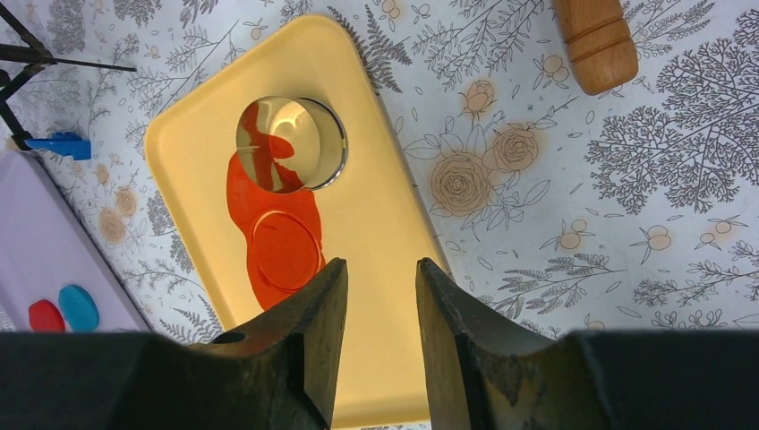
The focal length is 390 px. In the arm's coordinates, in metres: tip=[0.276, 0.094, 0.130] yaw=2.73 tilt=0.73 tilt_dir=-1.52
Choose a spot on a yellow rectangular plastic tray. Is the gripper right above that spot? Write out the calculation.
Yellow rectangular plastic tray: at (304, 64)
Going straight down, the gripper lands at: (452, 205)
Gap right in the picture: about -0.109 m
Gap up in the picture: about 0.097 m
Picture right, in the arm's axes = (cos(yaw), sin(yaw)) = (cos(2.73), sin(2.73)) = (-0.916, 0.400)
Picture up, in the arm's axes = (-sin(yaw), cos(yaw)) = (-0.400, -0.916)
Move = gap right * picture right + gap up * picture up = -0.109 * (-0.916, 0.400) + 0.097 * (-0.400, -0.916) = (0.061, -0.132) m
New position = tip + move = (0.276, 0.094) + (0.061, -0.132) = (0.337, -0.038) m
Length of the move = sqrt(0.061^2 + (-0.132)^2) = 0.145 m
Lined up (within 0.02 m)? 0.145 >= 0.02, so no
